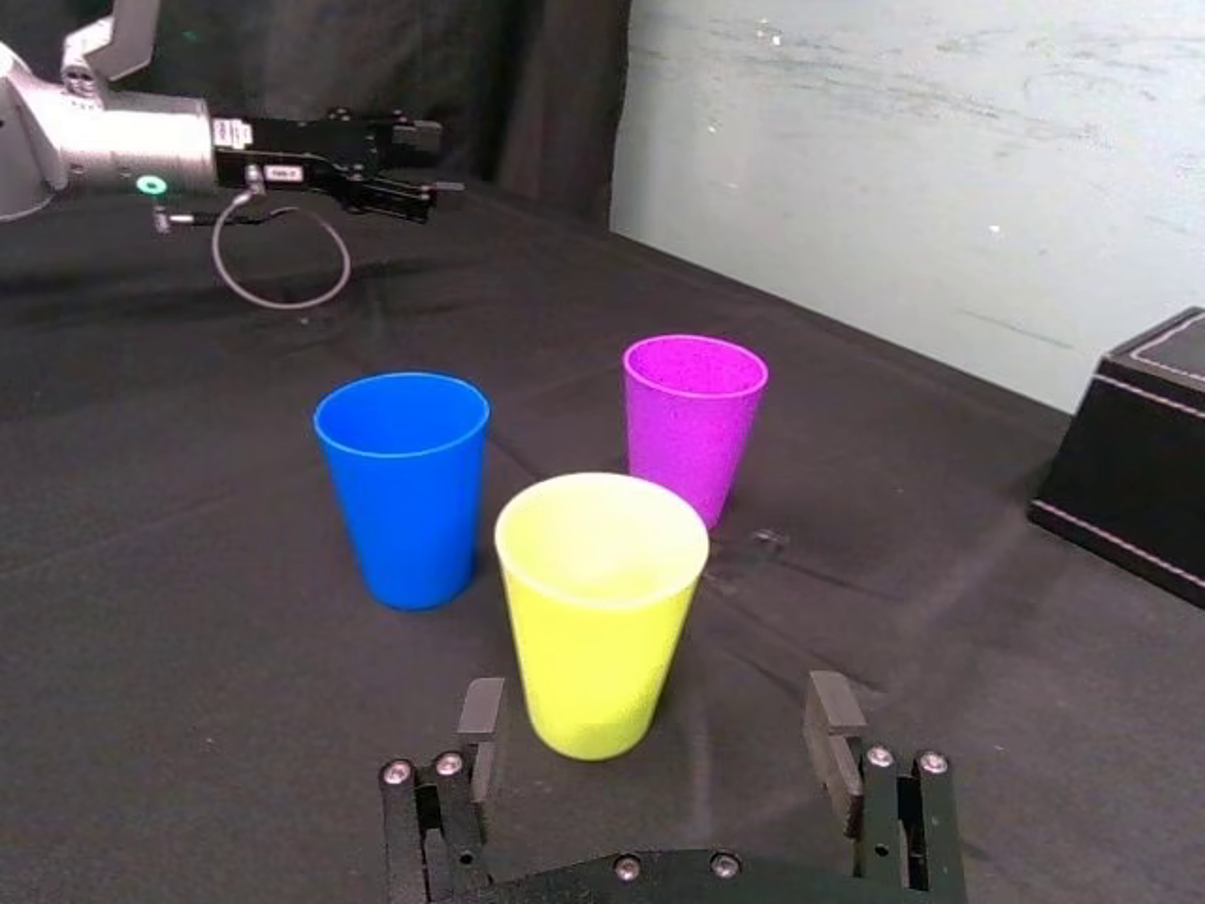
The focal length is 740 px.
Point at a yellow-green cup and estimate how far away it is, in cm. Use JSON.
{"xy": [597, 613], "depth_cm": 19.8}
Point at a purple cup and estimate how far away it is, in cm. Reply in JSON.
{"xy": [695, 424], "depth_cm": 31.1}
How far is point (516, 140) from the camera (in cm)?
101.1
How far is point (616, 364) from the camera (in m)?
0.51
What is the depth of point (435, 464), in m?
0.26
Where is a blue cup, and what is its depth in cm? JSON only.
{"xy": [405, 486], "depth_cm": 26.0}
